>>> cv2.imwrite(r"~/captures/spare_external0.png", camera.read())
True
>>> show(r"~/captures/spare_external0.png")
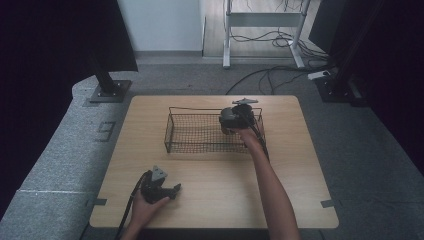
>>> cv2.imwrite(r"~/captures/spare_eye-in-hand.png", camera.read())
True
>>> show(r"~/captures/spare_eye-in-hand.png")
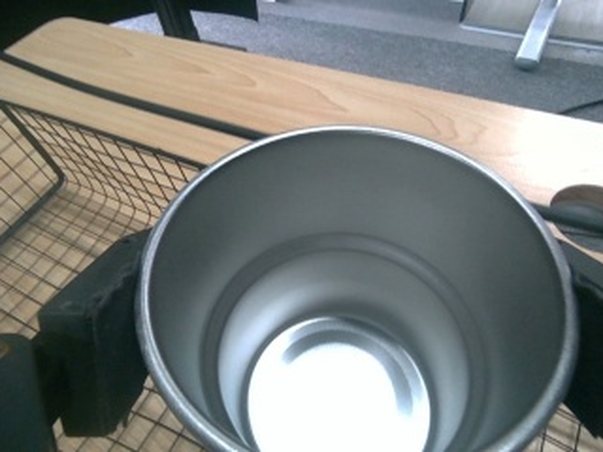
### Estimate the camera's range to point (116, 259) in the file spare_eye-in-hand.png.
7.8 centimeters.

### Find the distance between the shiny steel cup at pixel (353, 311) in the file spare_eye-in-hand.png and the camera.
11.8 centimeters.

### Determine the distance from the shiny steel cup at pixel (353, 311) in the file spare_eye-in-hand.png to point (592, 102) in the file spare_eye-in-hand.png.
147.9 centimeters.

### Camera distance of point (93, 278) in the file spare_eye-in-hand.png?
7.1 centimeters.

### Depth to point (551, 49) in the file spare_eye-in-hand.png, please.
141.6 centimeters.

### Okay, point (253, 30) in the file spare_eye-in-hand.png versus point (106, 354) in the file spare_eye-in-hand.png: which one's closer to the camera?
Point (106, 354) in the file spare_eye-in-hand.png.

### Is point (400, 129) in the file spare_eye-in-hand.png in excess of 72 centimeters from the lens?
No.

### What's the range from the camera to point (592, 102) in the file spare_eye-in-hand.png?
124.3 centimeters.

